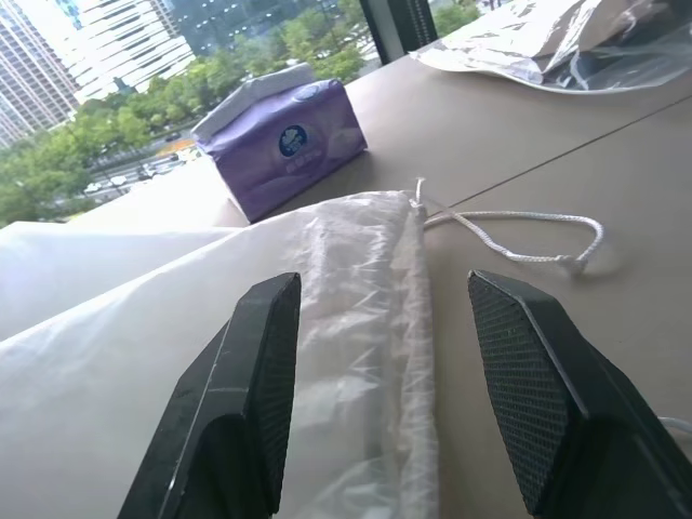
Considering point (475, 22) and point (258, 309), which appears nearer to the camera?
point (258, 309)

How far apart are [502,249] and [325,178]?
6.92 inches

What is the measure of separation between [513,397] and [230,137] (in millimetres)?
257

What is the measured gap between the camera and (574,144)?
0.220 m

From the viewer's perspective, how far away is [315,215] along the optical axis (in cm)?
18.3

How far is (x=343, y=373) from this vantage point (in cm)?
11.9

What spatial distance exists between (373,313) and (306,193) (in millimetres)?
192

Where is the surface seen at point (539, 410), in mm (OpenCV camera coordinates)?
(31, 24, 68)

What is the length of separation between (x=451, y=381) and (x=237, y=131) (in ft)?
0.767

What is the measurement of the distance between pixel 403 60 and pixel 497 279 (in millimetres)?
512

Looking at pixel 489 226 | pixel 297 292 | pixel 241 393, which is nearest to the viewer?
pixel 241 393

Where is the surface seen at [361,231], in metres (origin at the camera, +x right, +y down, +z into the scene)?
(0.007, -0.012, 0.176)

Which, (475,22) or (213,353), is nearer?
(213,353)

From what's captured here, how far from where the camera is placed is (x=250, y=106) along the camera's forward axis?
1.019 ft

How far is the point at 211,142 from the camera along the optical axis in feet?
0.969

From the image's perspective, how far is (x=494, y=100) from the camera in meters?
0.306

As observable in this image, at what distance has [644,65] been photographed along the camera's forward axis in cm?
24.8

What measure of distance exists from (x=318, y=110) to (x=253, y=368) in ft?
0.852

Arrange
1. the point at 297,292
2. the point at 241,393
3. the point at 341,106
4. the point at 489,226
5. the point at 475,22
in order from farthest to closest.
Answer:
1. the point at 475,22
2. the point at 341,106
3. the point at 489,226
4. the point at 297,292
5. the point at 241,393

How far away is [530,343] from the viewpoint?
71 millimetres

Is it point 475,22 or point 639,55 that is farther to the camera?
point 475,22

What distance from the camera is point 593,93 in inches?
9.85

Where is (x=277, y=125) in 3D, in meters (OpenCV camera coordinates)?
(-0.046, -0.090, 0.288)
